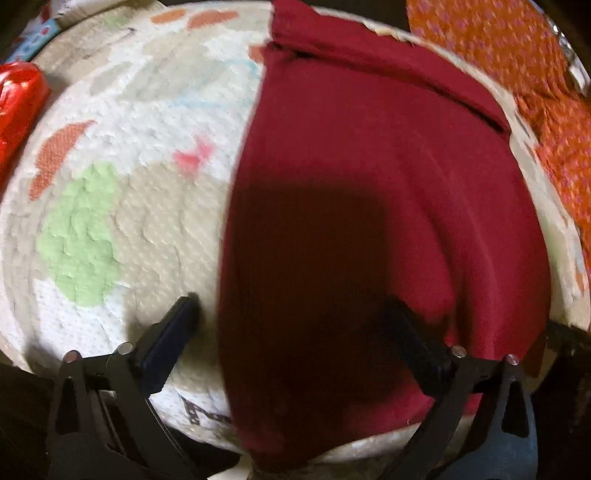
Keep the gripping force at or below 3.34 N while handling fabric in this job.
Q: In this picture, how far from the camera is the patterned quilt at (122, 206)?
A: 10.7 cm
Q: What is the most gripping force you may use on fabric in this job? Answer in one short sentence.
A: The gripping force may be at most 3.34 N.
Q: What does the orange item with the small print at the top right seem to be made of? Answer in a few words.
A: Printed woven fabric
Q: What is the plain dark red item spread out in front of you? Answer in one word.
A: Cloth
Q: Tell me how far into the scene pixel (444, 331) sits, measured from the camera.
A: 10.3 cm
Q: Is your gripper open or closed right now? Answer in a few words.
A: It is open
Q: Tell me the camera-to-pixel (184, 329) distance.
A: 8.5 cm
